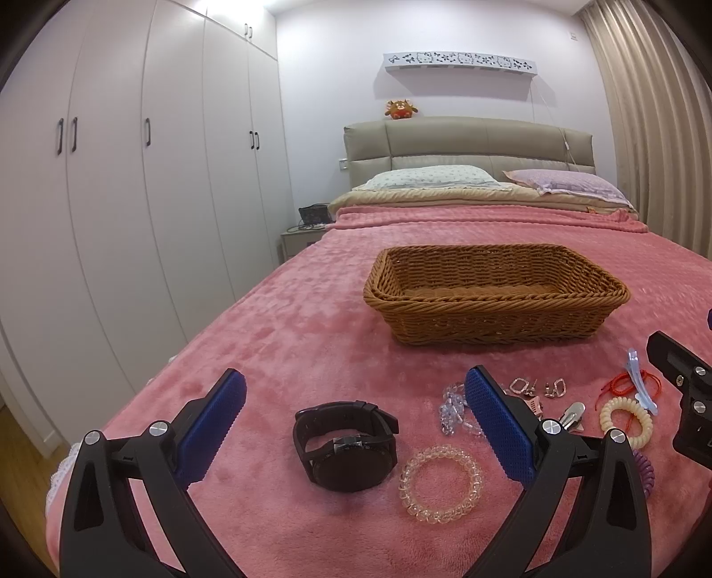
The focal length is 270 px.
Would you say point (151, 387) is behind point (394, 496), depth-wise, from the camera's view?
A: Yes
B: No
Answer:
A
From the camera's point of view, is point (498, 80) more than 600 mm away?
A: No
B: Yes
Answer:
B
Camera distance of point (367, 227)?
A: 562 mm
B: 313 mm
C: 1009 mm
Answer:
C
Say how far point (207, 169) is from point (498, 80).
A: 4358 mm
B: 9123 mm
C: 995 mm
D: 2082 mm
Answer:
D
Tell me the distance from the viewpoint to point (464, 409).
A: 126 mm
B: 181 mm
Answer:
B
